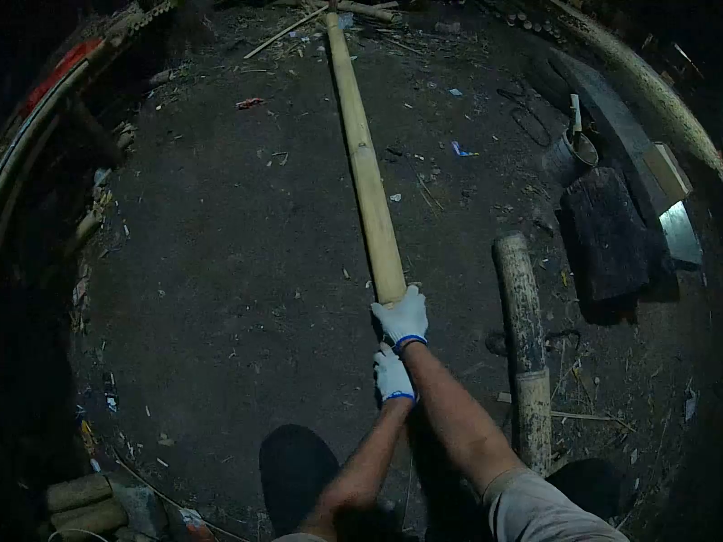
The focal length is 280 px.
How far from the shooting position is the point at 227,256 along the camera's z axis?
67.4 cm

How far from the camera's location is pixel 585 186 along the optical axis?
0.603 meters

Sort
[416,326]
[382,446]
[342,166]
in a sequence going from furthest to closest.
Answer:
1. [342,166]
2. [416,326]
3. [382,446]

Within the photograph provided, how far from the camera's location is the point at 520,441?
516mm

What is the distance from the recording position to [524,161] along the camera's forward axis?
2.841 ft

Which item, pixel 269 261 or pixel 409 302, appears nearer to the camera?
pixel 409 302

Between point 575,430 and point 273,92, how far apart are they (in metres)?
1.594

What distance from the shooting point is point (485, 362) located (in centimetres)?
64.0

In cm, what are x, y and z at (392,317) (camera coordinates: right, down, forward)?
(6.4, 9.9, 57.8)

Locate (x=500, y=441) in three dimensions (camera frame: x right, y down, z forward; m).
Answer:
(0.184, 0.230, 0.288)

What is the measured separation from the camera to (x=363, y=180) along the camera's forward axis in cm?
68.1

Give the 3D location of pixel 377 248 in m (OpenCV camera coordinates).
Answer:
(0.036, -0.051, 0.637)

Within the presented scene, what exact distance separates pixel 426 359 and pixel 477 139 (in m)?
0.837

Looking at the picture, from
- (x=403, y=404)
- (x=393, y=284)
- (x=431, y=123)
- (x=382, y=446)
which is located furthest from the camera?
(x=431, y=123)

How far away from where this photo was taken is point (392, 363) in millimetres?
544

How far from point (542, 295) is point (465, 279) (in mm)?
272

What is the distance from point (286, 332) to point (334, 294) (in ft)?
0.496

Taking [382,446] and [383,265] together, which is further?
[383,265]

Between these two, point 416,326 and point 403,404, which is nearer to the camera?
point 403,404

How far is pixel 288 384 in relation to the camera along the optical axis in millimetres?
601

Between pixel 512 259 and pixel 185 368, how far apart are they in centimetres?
89.3

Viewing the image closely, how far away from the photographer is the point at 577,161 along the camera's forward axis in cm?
69.8

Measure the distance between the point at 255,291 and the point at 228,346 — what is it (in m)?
0.158
